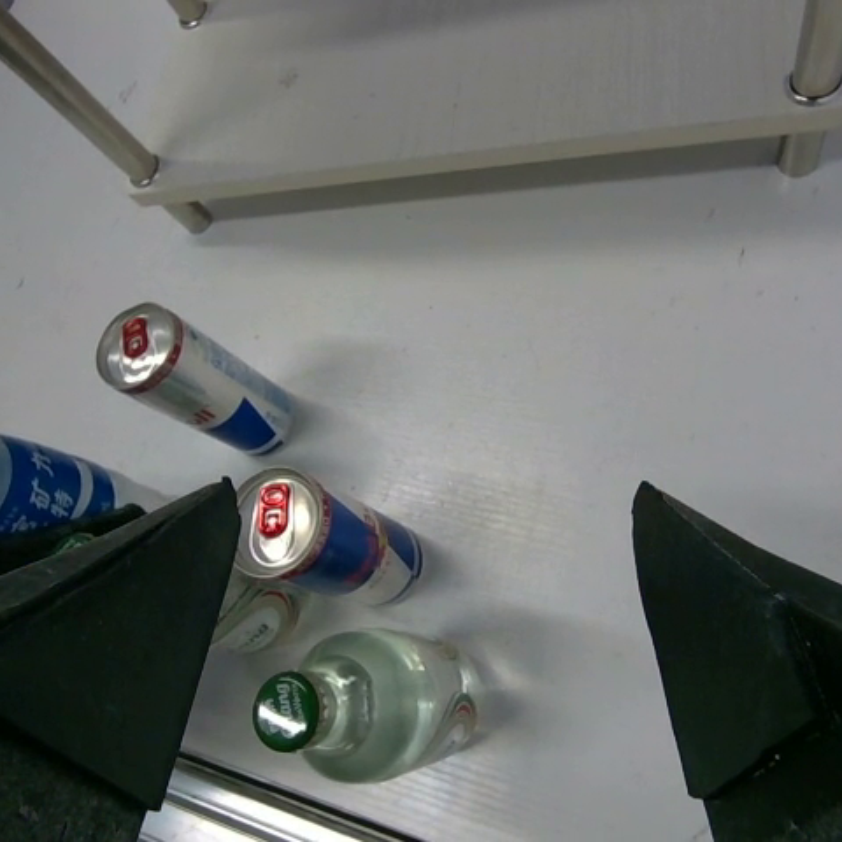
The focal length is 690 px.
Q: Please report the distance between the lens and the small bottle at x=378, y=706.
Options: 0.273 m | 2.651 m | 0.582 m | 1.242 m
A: 0.273 m
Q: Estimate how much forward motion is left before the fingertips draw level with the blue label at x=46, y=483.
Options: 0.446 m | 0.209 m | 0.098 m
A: 0.098 m
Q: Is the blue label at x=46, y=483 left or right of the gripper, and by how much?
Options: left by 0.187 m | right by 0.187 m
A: left by 0.187 m
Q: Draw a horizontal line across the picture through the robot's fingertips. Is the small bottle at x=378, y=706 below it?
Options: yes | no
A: yes
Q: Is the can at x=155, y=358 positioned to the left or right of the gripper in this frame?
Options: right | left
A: left
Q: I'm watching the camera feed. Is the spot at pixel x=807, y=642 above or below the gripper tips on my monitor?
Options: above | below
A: below
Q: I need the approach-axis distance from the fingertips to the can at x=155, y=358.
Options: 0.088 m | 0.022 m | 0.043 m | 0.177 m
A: 0.177 m
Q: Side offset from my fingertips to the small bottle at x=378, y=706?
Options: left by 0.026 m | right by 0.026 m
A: left by 0.026 m
